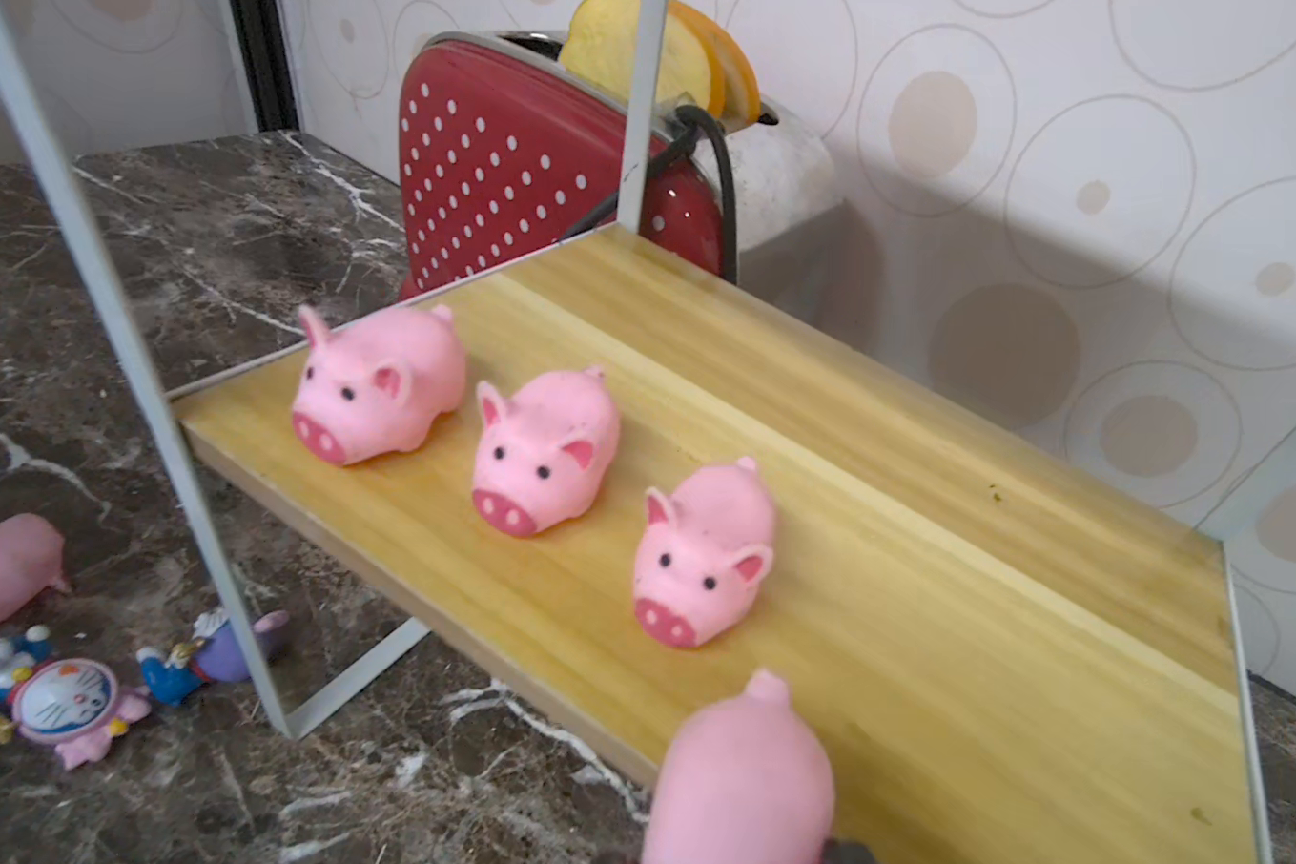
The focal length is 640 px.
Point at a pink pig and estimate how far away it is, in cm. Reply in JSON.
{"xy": [387, 371], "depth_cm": 15.7}
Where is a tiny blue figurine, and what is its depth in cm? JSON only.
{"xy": [203, 662], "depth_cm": 26.4}
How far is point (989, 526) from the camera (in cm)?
21.8
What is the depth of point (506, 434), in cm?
15.6
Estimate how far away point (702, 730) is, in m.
0.096
